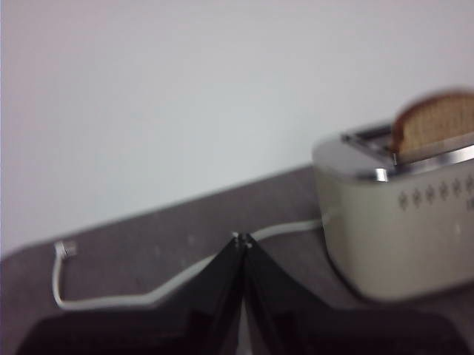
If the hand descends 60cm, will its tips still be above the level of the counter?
no
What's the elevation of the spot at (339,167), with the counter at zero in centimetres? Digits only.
18.1
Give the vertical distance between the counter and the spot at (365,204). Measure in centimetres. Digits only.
15.0
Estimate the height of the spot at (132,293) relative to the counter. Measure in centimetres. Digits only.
0.0
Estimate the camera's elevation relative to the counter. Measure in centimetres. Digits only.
32.7
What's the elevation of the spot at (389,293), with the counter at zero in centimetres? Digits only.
3.7
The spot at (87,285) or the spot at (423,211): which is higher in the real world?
spot at (423,211)
